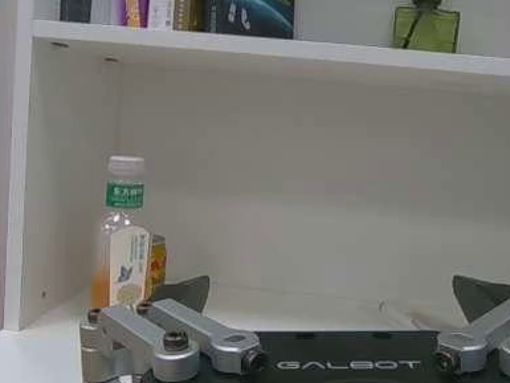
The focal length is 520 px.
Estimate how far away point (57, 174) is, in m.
0.624
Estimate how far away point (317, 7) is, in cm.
75.3
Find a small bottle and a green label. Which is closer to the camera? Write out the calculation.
Small bottle: at (425, 27), depth ≈ 71.5 cm
Green label: at (122, 195), depth ≈ 57.6 cm
Compare the depths: 57.6 < 71.5
Closer to the camera: green label
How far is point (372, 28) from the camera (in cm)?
75.4
